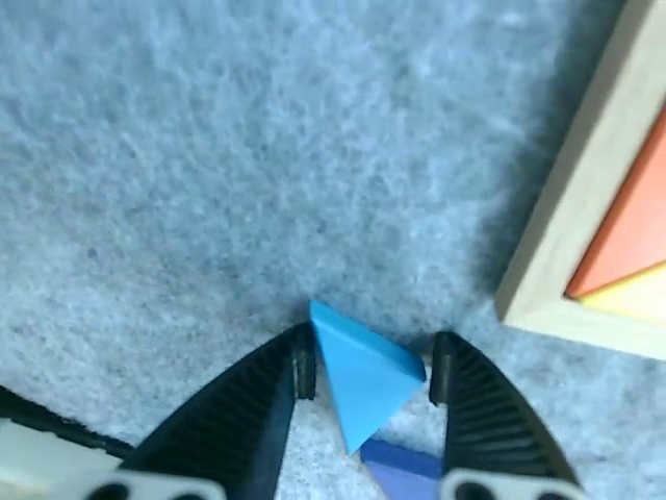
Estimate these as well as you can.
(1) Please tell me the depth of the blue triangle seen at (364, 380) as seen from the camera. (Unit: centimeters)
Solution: 11.2 centimeters.
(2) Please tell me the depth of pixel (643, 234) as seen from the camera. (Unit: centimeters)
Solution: 8.2 centimeters.
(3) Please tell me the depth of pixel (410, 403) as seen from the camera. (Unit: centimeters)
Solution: 12.4 centimeters.
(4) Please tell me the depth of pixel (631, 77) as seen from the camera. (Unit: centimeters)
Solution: 7.1 centimeters.
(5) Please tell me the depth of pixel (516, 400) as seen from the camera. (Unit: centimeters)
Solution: 9.1 centimeters.
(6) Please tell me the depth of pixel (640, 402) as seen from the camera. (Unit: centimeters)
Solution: 11.2 centimeters.
